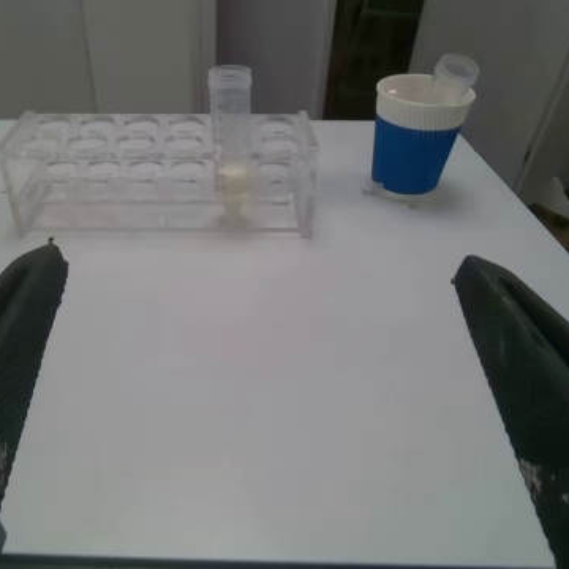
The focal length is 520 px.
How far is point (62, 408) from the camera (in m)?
0.285
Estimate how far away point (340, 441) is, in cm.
26.8
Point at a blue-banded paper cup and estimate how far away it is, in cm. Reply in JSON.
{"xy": [416, 125], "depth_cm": 40.7}
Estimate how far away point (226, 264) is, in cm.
38.6
